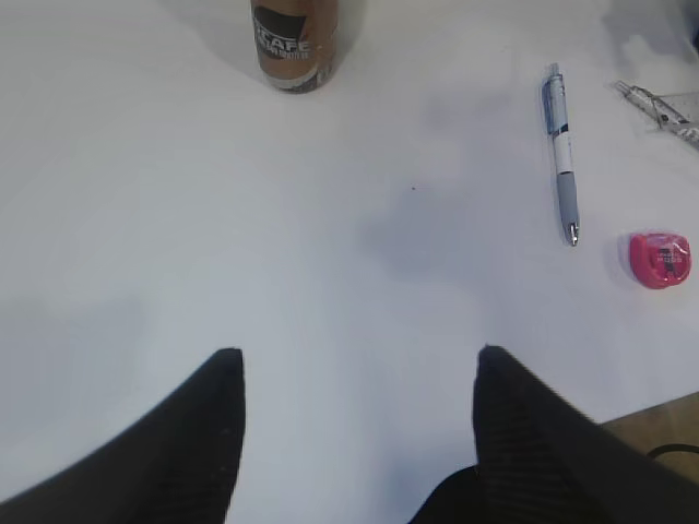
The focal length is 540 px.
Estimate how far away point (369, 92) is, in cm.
41.5
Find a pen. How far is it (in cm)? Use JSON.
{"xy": [554, 90], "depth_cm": 41.9}
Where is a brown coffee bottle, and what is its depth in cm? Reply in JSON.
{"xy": [295, 30], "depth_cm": 33.6}
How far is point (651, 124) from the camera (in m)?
0.429
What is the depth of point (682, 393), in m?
0.375
